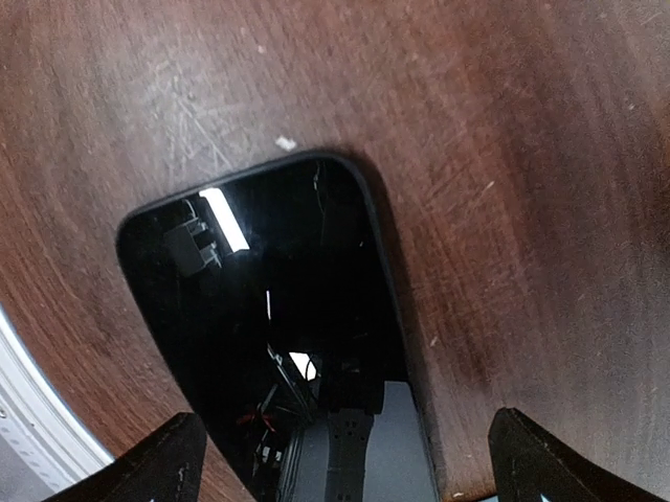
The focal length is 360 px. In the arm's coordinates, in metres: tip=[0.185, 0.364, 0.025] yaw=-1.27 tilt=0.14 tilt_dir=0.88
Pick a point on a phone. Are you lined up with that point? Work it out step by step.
Phone: at (257, 271)
Where the gripper would land: (348, 409)
Error right in the picture ≈ -0.024 m
Error up in the picture ≈ 0.047 m
Picture right, in the arm's axes = (cos(yaw), sin(yaw)) = (cos(-1.27), sin(-1.27)) = (0.296, -0.955)
Picture up, in the arm's axes = (-sin(yaw), cos(yaw)) = (0.955, 0.296)
Move = error right * picture right + error up * picture up = -0.024 * (0.296, -0.955) + 0.047 * (0.955, 0.296) = (0.038, 0.037) m
Target = tip + move = (0.185, 0.364) + (0.038, 0.037) = (0.223, 0.401) m
Distance to move = sqrt(0.038^2 + 0.037^2) = 0.053 m
Lined up (within 0.02 m)? 0.053 >= 0.02, so no
